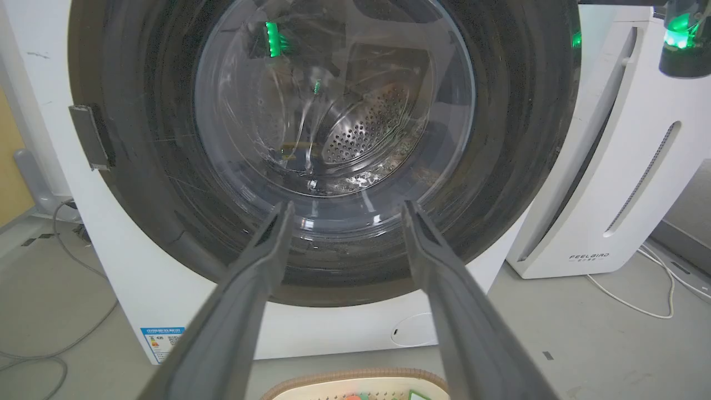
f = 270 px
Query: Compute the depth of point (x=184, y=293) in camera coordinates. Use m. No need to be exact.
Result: Point (x=184, y=293) appears at a camera distance of 0.40 metres.
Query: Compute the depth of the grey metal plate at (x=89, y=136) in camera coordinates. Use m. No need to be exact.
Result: The grey metal plate at (x=89, y=136) appears at a camera distance of 0.24 metres.
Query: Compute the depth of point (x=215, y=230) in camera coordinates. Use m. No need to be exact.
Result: Point (x=215, y=230) appears at a camera distance of 0.33 metres.
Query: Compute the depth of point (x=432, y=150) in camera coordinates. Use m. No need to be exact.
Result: Point (x=432, y=150) appears at a camera distance of 0.37 metres.
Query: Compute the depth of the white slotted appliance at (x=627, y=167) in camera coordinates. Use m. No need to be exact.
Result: The white slotted appliance at (x=627, y=167) appears at a camera distance of 0.60 metres.
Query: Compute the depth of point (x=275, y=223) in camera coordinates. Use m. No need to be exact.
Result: Point (x=275, y=223) appears at a camera distance of 0.10 metres.
